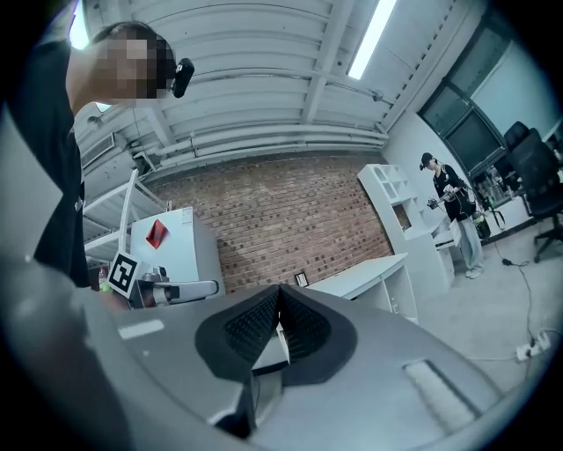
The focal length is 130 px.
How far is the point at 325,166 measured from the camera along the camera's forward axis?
6.354 feet

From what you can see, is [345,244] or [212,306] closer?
[212,306]

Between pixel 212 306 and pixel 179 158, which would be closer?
pixel 212 306

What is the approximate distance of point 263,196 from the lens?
5.195 feet

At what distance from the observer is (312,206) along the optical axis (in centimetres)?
163.3

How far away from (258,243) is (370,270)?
1.09m

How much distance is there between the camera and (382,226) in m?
1.69

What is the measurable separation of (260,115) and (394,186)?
2.22m

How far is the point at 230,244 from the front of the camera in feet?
4.37

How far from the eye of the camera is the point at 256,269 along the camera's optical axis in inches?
50.41

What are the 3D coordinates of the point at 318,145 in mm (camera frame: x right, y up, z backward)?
(567, 1182, -1901)

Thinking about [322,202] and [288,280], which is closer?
[288,280]

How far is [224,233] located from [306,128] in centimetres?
168.1

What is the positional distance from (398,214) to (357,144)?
4.776 ft

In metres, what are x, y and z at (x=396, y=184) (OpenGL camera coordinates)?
(1.757, 0.557, -1.641)

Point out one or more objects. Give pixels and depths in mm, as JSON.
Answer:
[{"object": "desk", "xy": [365, 276], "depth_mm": 885}]

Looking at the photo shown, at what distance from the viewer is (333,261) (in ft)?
4.65

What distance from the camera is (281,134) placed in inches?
65.05
